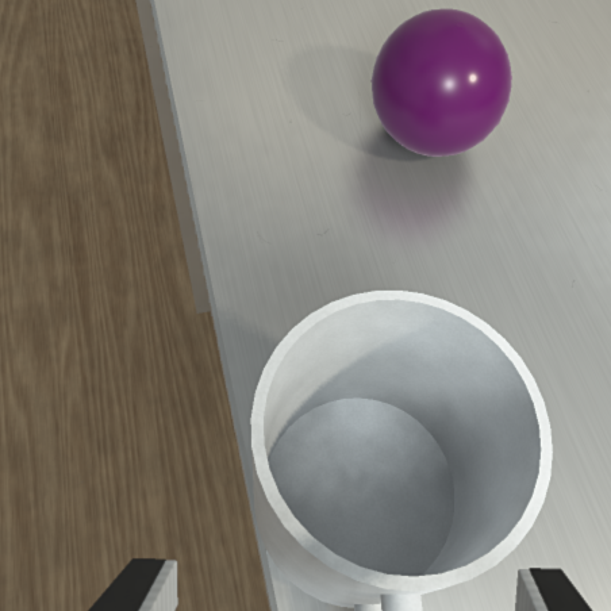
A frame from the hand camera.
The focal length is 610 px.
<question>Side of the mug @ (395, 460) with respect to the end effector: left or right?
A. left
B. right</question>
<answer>B. right</answer>
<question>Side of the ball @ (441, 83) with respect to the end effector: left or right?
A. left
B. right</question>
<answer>B. right</answer>
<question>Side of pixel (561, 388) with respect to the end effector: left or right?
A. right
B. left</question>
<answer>A. right</answer>
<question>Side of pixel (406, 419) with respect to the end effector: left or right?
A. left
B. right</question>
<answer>B. right</answer>
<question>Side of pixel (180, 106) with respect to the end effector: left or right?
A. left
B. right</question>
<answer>A. left</answer>
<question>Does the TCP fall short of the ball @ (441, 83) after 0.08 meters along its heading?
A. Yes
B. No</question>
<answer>A. Yes</answer>
